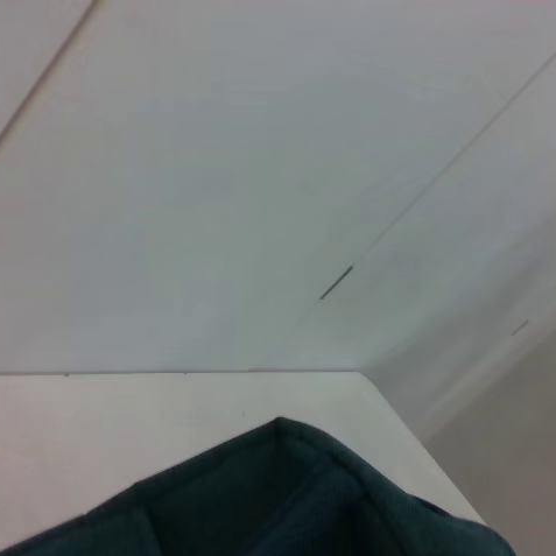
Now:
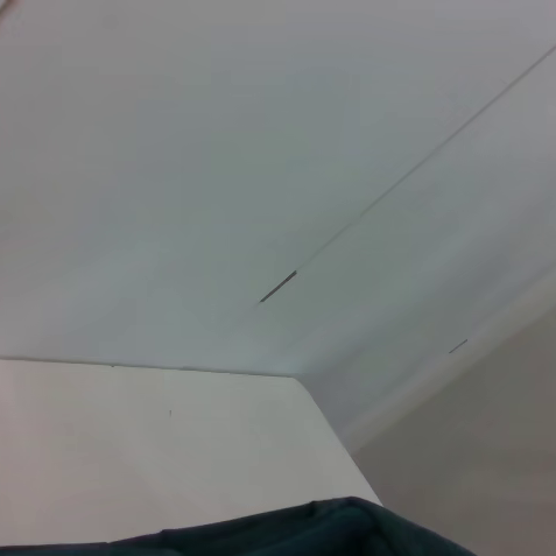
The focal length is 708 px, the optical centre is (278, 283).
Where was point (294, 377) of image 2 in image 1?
[359, 371]
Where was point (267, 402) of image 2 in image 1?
[335, 397]
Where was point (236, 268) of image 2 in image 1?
[294, 269]
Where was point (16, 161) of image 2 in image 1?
[88, 189]
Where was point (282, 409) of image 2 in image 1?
[351, 403]
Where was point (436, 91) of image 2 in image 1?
[475, 76]
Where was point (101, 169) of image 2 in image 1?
[164, 188]
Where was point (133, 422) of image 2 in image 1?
[211, 425]
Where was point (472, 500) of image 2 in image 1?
[551, 481]
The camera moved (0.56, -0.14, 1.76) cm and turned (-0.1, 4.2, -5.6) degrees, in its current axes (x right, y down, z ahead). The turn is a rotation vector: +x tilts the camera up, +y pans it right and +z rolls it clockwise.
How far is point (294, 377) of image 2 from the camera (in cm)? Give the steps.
Same point in image 1: (359, 371)
Lens distortion: small
With the camera's turn undone = (359, 371) rotated by (0.1, -4.2, 5.6) degrees = (298, 374)
Disparity in x = 298 - 294 = 4 px, too small to triangulate
Estimated depth ≈ 88.2 cm
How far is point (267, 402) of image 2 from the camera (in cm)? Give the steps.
Same point in image 1: (335, 397)
Lens distortion: small
With the camera's turn undone = (335, 397) rotated by (0.1, -4.2, 5.6) degrees = (272, 398)
Disparity in x = 272 - 267 = 5 px, too small to triangulate
Estimated depth ≈ 77.1 cm
